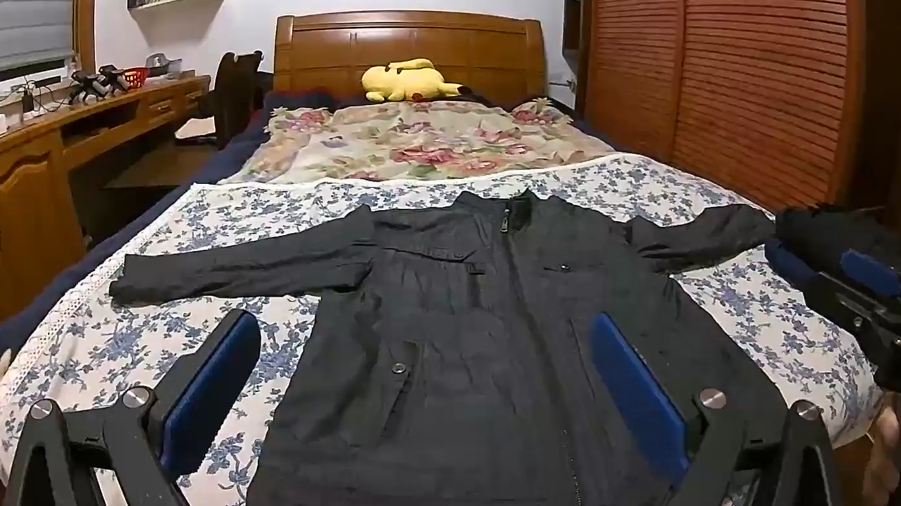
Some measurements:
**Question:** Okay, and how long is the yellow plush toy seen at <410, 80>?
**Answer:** 385 millimeters

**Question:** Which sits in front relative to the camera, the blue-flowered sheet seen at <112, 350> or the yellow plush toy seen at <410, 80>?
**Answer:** the blue-flowered sheet

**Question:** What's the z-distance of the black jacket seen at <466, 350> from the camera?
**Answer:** 407 millimeters

